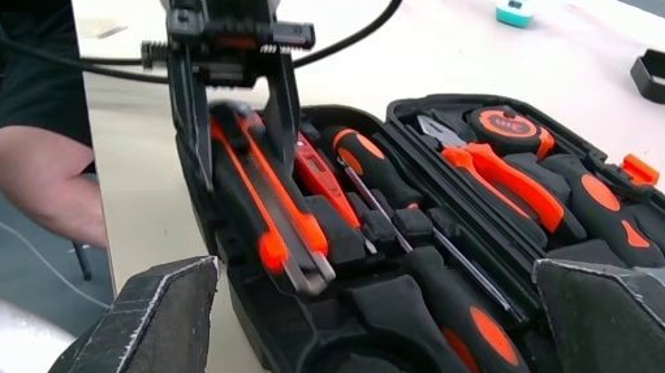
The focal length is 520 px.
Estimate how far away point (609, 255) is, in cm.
28.0
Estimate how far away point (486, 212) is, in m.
0.285
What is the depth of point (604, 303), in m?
0.078
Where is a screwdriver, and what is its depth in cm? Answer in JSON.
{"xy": [478, 339], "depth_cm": 21.7}
